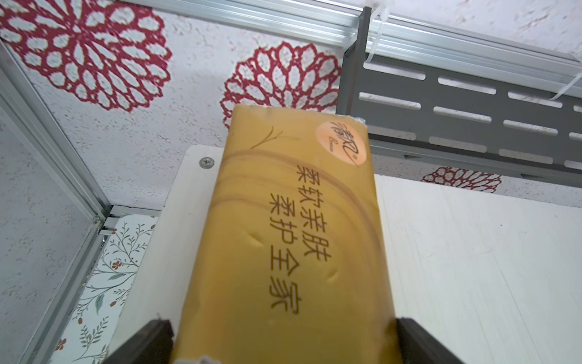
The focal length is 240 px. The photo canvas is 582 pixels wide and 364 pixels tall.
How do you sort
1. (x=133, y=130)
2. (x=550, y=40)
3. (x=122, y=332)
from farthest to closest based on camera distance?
(x=133, y=130), (x=550, y=40), (x=122, y=332)

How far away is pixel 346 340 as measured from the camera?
0.239ft

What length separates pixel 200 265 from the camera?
84 millimetres

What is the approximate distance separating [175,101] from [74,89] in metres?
0.141

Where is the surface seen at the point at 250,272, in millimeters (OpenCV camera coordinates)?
(-14, 28, 79)

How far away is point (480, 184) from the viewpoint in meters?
0.468

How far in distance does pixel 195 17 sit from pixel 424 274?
0.331m

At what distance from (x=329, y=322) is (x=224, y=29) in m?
0.311

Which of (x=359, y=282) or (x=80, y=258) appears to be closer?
(x=359, y=282)

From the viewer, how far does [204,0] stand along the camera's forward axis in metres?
0.259

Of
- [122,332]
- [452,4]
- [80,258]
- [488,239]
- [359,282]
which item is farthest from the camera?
[80,258]

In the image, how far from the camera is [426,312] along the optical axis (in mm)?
162

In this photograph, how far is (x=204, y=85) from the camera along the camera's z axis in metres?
0.344

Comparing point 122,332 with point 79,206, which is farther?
point 79,206

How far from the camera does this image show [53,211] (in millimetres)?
439

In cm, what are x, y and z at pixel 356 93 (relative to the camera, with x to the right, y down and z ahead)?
(7.1, -9.0, 27.2)

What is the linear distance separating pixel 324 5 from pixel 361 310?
0.275m

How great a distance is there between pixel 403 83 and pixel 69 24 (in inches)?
15.46

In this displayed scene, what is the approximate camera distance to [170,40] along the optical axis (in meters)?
0.300

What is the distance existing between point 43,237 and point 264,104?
17.81 inches

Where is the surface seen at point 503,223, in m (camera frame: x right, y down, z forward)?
(0.190, 0.035, 0.220)

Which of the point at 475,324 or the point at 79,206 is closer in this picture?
the point at 475,324

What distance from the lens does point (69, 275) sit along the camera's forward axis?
465 millimetres
